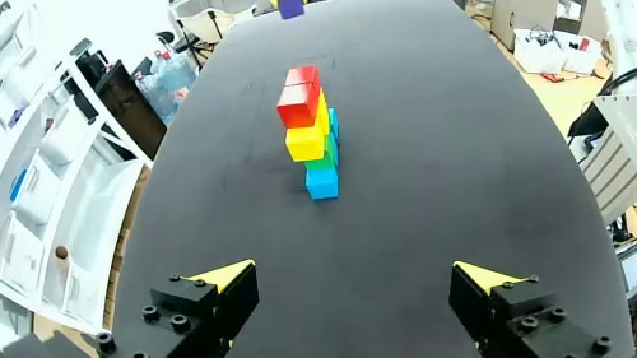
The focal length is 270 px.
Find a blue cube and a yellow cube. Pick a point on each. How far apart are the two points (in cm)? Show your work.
Blue cube: at (321, 180), depth ≈ 28.8 cm
Yellow cube: at (305, 142), depth ≈ 25.0 cm
Gap across the image ≈ 3.9 cm
Depth gap = 28.8 - 25.0 = 3.8 cm
Distance = √(gap across the image² + depth gap²) = √(3.9² + 3.8²) = 5.4 cm
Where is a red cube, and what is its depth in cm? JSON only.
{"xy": [298, 98], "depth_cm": 23.8}
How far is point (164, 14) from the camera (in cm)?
194.9
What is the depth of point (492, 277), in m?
0.089
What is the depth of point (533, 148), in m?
0.309
